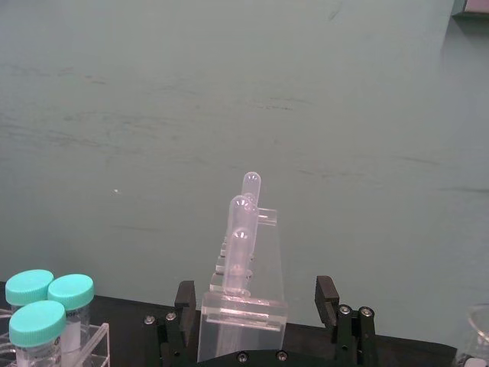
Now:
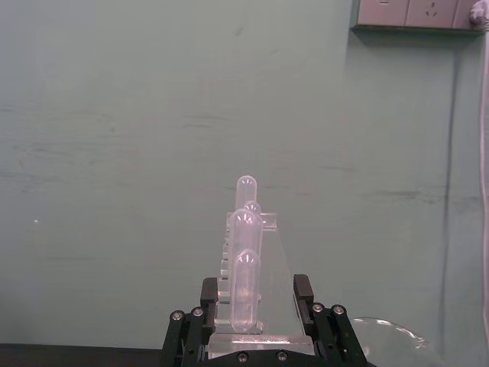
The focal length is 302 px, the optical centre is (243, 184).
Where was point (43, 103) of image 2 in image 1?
[135, 77]
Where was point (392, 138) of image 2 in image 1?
[480, 134]
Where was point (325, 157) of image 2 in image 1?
[406, 149]
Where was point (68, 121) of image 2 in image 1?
[156, 96]
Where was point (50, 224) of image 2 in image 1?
[128, 194]
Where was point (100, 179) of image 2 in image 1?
[180, 154]
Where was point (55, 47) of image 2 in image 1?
[153, 23]
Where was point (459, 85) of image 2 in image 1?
out of view
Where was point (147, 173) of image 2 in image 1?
[226, 152]
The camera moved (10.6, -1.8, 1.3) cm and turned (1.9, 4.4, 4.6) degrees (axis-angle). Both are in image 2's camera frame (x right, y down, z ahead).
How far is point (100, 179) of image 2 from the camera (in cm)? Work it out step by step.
Same point in image 1: (180, 154)
Lens distortion: small
Corrected for the turn = (180, 154) rotated by (-1.9, -4.4, -4.6) degrees = (154, 170)
Parallax in x = 154 - 100 = 54 px
Pixels from centre = 154 - 243 = -89 px
Depth = (focal length · move right - pixels from centre · move ahead) / parallax = (302 · 10.6 - (-89) · 1.3) / 54 = (3201.2 - (-115.7)) / 54 = 3316.9 / 54 = 61.4 cm
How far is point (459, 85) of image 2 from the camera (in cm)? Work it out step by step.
Same point in image 1: out of view, so can't triangulate
Depth ≈ 57.7 cm
